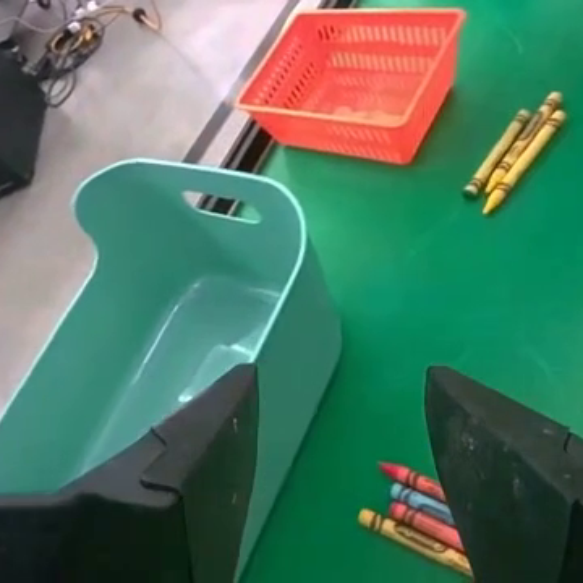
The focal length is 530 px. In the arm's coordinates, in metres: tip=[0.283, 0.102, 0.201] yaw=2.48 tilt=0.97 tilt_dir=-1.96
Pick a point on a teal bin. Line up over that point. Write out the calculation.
Teal bin: at (178, 340)
Spot straight below the gripper: (463, 532)
Error right in the image: about -0.184 m
Error up in the image: about 0.145 m
Image right, in the arm's axes = (cos(yaw), sin(yaw)) = (cos(2.48), sin(2.48)) = (-0.789, 0.614)
Image up, in the arm's axes = (-sin(yaw), cos(yaw)) = (-0.614, -0.789)
Move = error right * image right + error up * image up = -0.184 * (-0.789, 0.614) + 0.145 * (-0.614, -0.789) = (0.056, -0.227) m
Target = tip + move = (0.283, 0.102) + (0.056, -0.227) = (0.339, -0.125) m
Length of the move = sqrt(0.056^2 + (-0.227)^2) = 0.234 m
Lined up already (within 0.02 m)? 0.234 >= 0.02, so no
